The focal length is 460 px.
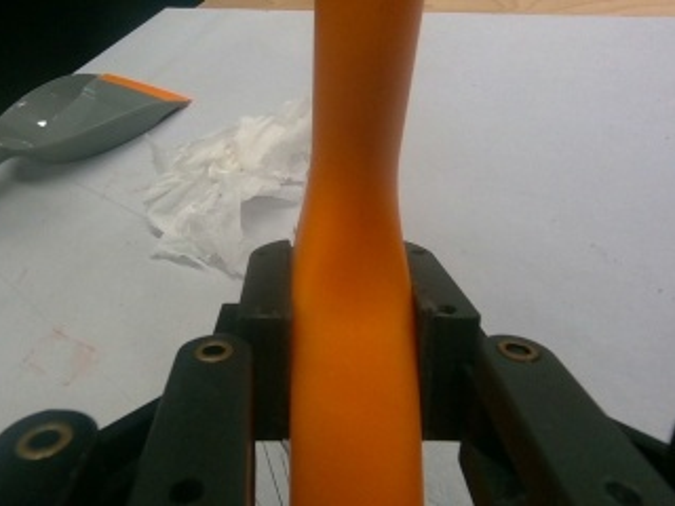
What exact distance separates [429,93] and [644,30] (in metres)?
0.144

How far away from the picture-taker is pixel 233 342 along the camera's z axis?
0.071m

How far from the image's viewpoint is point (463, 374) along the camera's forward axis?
78 millimetres

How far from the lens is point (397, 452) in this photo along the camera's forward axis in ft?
0.226

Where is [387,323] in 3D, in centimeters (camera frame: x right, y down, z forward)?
(0.8, 1.2, 8.0)

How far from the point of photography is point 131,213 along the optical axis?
32.1 cm

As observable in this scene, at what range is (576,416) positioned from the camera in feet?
0.194

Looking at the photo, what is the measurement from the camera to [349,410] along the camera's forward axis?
7.1cm

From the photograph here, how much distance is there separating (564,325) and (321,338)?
0.158 m

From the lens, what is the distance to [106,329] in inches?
10.03

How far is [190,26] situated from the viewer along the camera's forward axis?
0.535m

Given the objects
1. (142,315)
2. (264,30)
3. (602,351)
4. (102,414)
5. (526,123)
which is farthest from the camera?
(264,30)

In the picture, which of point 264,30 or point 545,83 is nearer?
point 545,83

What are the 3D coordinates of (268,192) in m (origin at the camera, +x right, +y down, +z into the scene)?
(-0.043, -0.037, 0.281)

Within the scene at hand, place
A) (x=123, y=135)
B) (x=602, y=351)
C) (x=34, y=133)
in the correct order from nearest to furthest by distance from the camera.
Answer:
(x=602, y=351), (x=123, y=135), (x=34, y=133)

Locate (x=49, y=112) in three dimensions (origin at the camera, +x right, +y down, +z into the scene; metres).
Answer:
(-0.300, -0.146, 0.450)

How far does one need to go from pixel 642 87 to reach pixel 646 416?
20.6cm

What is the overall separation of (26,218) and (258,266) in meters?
0.348

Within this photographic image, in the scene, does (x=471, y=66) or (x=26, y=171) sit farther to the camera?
(x=26, y=171)

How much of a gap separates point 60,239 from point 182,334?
154 mm

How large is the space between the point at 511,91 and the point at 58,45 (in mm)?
546

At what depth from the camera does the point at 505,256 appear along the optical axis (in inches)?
9.03
